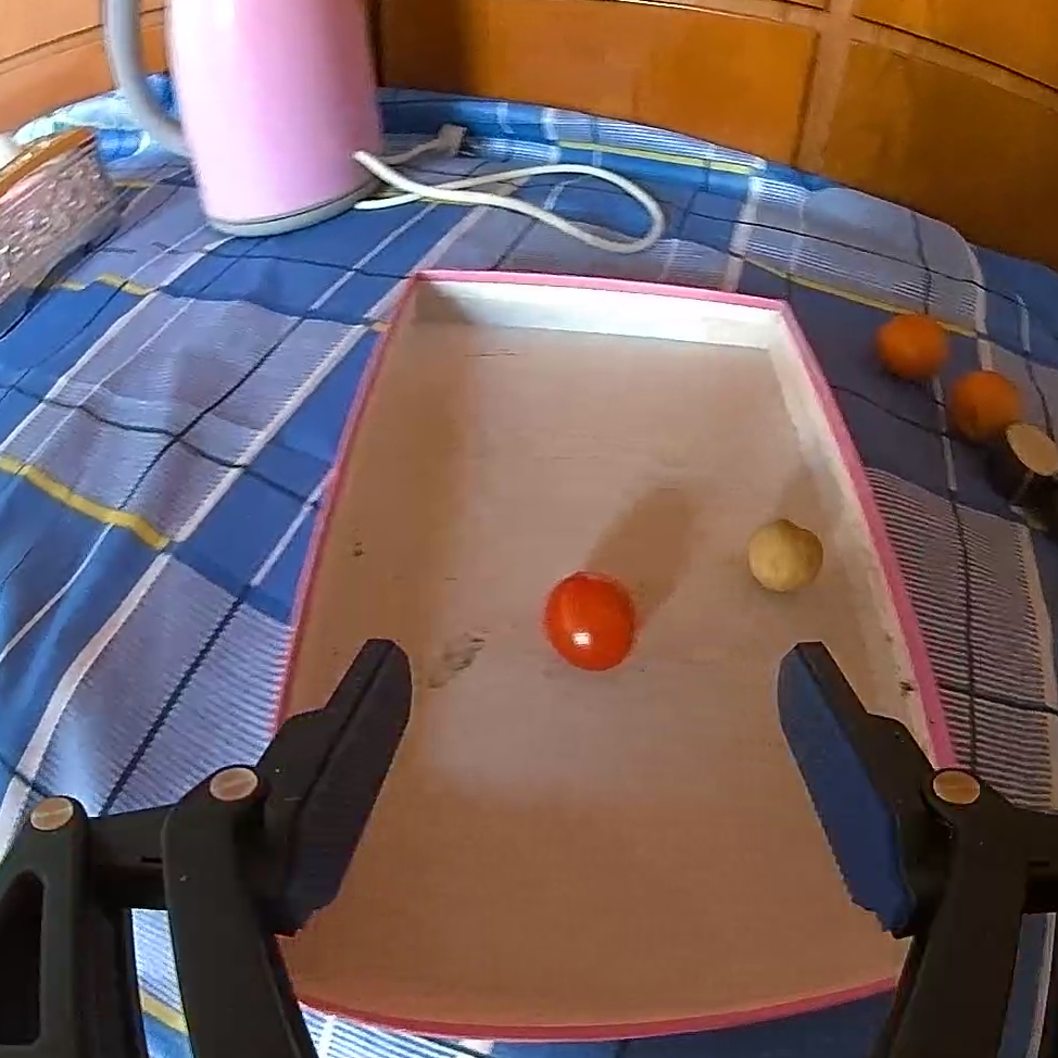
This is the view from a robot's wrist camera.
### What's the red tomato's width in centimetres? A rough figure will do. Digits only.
3

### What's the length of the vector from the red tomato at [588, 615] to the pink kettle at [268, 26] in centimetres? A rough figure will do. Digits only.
39

